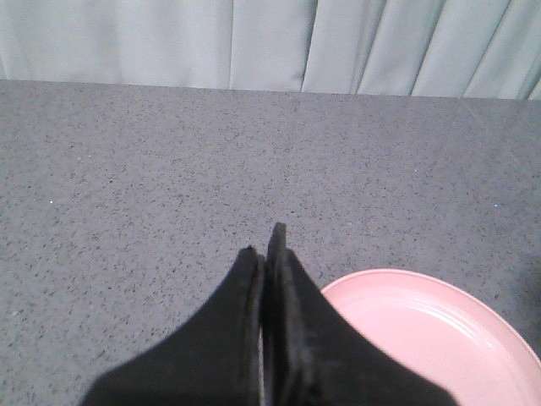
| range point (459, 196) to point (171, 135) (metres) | 0.371 |
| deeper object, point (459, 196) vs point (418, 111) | point (418, 111) |
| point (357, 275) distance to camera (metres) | 0.363 |
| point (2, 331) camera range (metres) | 0.322 |
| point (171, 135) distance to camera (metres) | 0.542 |
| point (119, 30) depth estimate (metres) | 0.575 |
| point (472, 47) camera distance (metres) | 0.655 |
